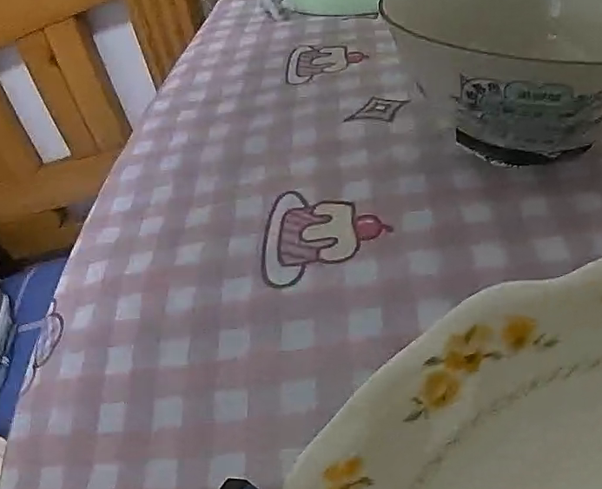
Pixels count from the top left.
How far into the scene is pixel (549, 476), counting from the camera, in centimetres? 11.9 centimetres.
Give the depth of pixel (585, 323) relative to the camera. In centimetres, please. 13.2 centimetres.
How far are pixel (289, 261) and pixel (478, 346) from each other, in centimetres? 9.6 centimetres.
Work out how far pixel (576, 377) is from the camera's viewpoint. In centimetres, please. 13.1 centimetres.
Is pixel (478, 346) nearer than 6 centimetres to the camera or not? No.
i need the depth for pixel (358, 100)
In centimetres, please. 28.4 centimetres.
